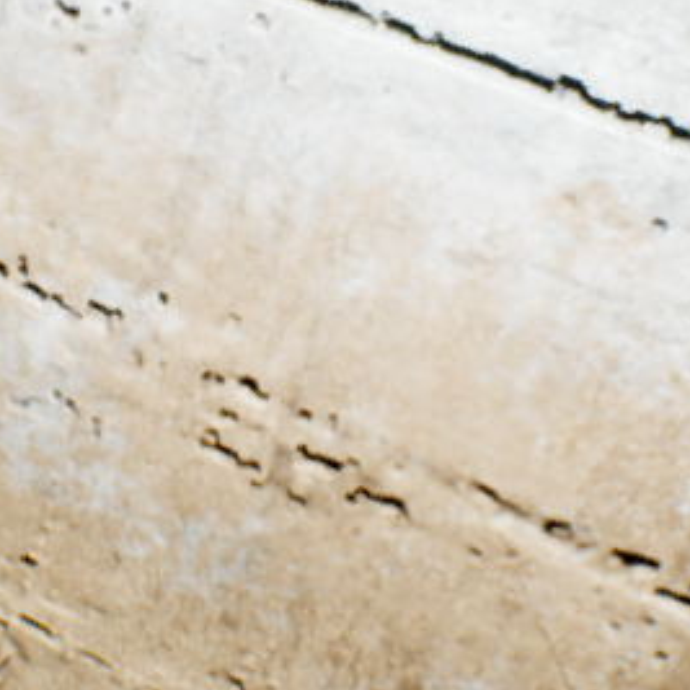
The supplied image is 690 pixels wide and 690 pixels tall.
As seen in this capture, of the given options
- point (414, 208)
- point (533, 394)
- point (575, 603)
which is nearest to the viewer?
point (414, 208)

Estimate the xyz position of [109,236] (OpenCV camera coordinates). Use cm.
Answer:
(-21, -10, 73)

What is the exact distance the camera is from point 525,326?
28.5 inches

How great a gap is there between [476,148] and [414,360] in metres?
0.19

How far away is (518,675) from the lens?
833 millimetres

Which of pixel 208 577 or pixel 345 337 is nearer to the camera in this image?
pixel 345 337

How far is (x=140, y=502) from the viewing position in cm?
82

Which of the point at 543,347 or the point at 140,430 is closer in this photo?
the point at 543,347

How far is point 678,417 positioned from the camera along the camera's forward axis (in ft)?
2.43

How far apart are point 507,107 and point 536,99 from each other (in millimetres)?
22

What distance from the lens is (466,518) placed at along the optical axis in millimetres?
787

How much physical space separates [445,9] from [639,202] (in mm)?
213

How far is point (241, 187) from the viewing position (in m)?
0.70

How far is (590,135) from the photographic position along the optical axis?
667mm

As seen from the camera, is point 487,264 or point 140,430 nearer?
point 487,264

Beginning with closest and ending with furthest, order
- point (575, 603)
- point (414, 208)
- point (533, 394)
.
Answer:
1. point (414, 208)
2. point (533, 394)
3. point (575, 603)

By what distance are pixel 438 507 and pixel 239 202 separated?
0.32m

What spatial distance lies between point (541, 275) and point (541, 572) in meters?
0.26

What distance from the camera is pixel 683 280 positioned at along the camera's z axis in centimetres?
70

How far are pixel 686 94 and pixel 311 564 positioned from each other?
0.51 m

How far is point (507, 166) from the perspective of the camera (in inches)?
26.8

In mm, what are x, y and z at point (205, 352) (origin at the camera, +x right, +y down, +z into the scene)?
(-129, 4, 758)

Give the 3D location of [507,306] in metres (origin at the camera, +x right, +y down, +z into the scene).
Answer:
(0.13, -0.04, 0.72)
